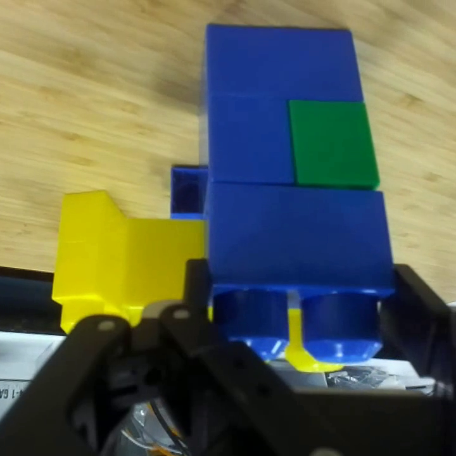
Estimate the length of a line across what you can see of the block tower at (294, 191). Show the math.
Physical span ≈ 6.4 cm
Opposite edges: (204, 204), (379, 180)
Apparent span = sqrt((379 - 204)^2 + (204 - 180)^2) = 177 px
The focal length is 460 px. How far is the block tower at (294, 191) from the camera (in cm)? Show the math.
Distance = focal length * physical span / apparent span = 460 * 6.4 / 177 = 16.6 cm
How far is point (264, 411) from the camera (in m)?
0.080
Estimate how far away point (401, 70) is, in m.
0.225
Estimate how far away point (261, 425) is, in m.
0.076
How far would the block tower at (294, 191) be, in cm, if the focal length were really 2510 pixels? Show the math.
Distance = focal length * physical span / apparent span = 2510 * 6.4 / 177 = 90.8 cm
